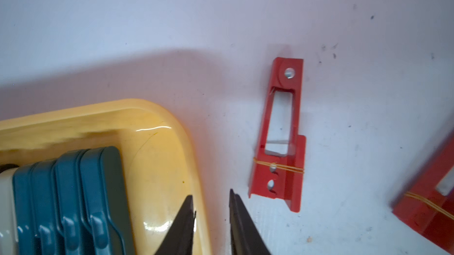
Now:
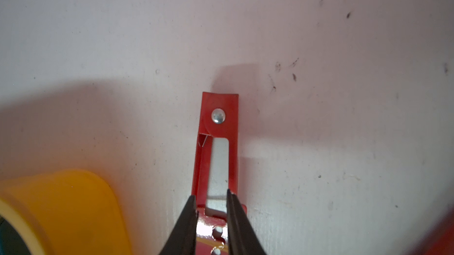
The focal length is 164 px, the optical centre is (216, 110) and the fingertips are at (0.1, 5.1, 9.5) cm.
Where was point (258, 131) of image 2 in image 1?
[307, 92]
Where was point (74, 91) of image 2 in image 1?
[161, 56]
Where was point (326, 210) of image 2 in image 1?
[353, 150]
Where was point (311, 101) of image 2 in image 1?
[345, 73]
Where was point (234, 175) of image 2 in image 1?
[296, 117]
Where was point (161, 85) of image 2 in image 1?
[235, 55]
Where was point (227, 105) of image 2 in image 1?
[295, 66]
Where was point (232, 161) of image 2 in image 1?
[297, 108]
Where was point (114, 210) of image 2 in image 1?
[192, 148]
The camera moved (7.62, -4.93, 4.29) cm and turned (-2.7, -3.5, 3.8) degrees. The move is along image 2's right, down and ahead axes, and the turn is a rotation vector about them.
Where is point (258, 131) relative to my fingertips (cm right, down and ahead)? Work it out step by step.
Match in image 1: (307, 92)
Lens distortion: small
With the camera's turn undone = (307, 92) rotated by (2.7, 3.5, -3.8) degrees = (320, 77)
Parallax in x = 320 - 258 = 62 px
Pixels from centre = 320 - 216 = 104 px
Depth = (focal length * move right - pixels from centre * move ahead) / parallax = (164 * 7.62 - 104 * 4.29) / 62 = (1249.68 - 446.16) / 62 = 803.52 / 62 = 13.0 cm
Right of the camera: about 3.3 cm
Down from the camera: about 1.5 cm
From the fingertips = (right, down, depth) - fingertips = (3.3, 1.5, 13.0) - (0.1, 5.1, 9.5) = (3.2, -3.6, 3.5) cm
Between the fingers? no
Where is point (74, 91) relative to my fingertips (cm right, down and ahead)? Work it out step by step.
Match in image 1: (161, 56)
Lens distortion: small
With the camera's turn undone = (161, 56) rotated by (2.7, 3.5, -3.8) degrees = (167, 52)
Parallax in x = 167 - 74 = 93 px
Pixels from centre = 167 - 216 = -49 px
Depth = (focal length * move right - pixels from centre * move ahead) / parallax = (164 * 7.62 - (-49) * 4.29) / 93 = (1249.68 - (-210.21)) / 93 = 1459.89 / 93 = 15.7 cm
Right of the camera = (x - centre x) * depth / focal length = (74 - 216) * 15.7 / 164 = -13.6 cm
Down from the camera = (y - centre y) * depth / focal length = (91 - 110) * 15.7 / 164 = -1.8 cm
From the fingertips = (right, down, depth) - fingertips = (-13.6, -1.8, 15.7) - (0.1, 5.1, 9.5) = (-13.7, -6.9, 6.2) cm
Between the fingers? no
